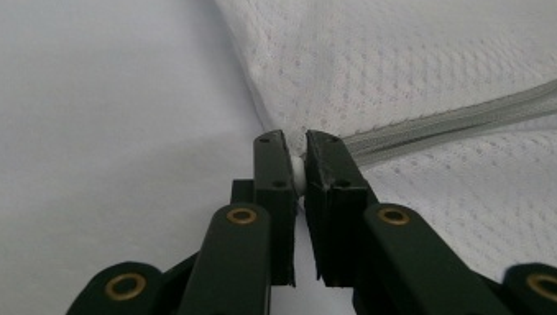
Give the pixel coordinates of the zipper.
(472, 115)

